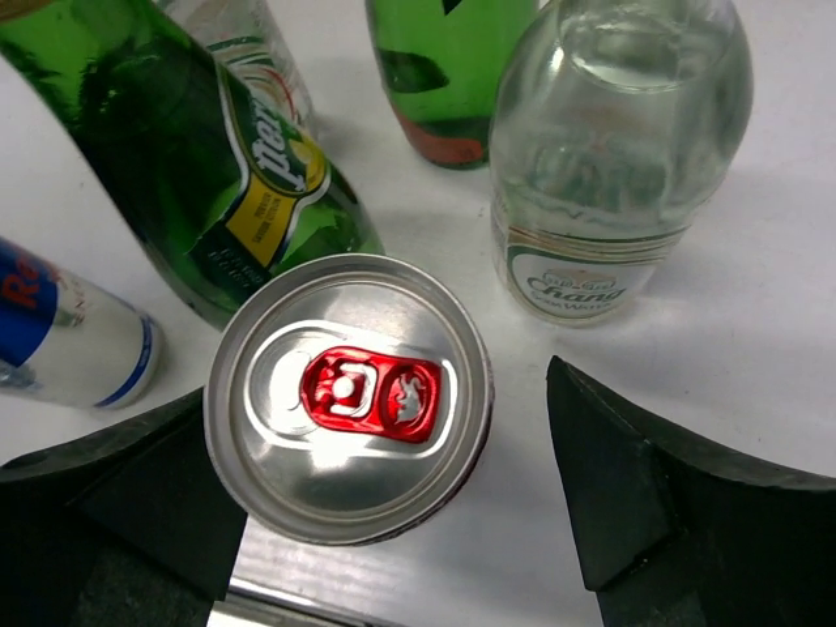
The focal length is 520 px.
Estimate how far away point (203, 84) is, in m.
0.107
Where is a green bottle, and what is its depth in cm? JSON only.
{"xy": [230, 196], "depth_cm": 11.8}
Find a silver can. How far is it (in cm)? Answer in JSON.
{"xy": [349, 397], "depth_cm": 8.9}
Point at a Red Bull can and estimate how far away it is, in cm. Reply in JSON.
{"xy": [76, 346], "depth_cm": 18.9}
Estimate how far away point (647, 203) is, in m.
0.119
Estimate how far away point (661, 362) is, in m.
0.212
